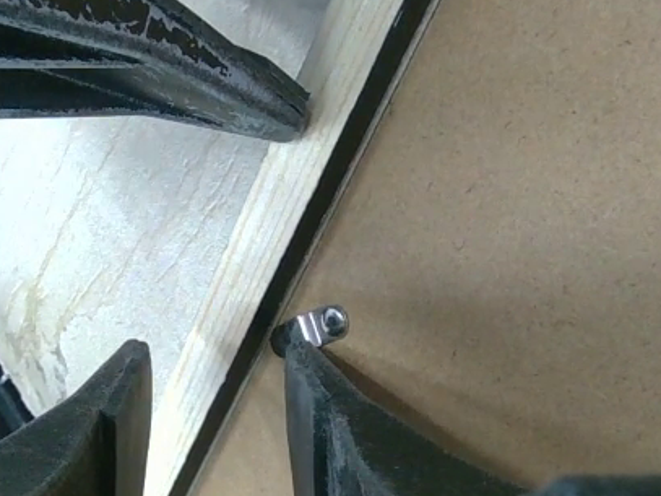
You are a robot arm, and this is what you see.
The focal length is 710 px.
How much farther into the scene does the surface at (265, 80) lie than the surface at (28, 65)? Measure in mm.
21 millimeters.
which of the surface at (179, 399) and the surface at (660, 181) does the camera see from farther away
The surface at (179, 399).
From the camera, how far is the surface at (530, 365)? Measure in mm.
122 millimeters.
